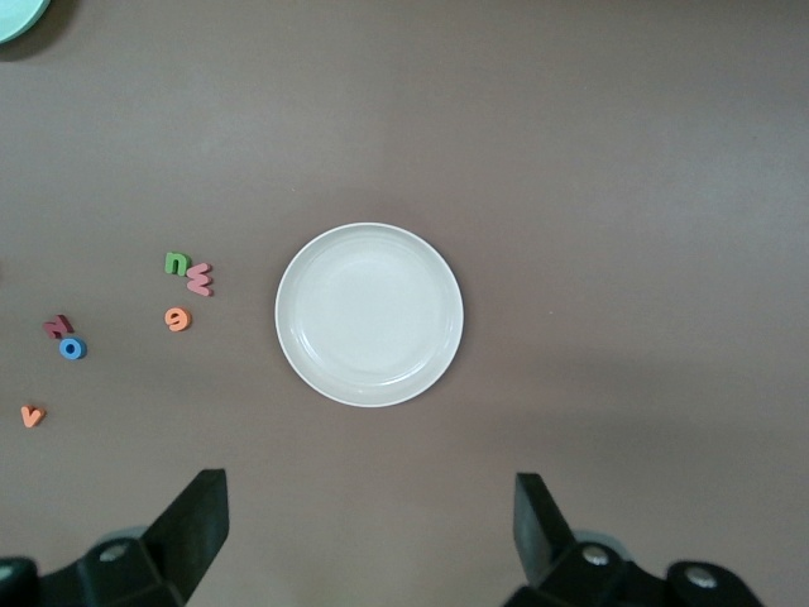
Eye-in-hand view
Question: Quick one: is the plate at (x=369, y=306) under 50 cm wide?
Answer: Yes

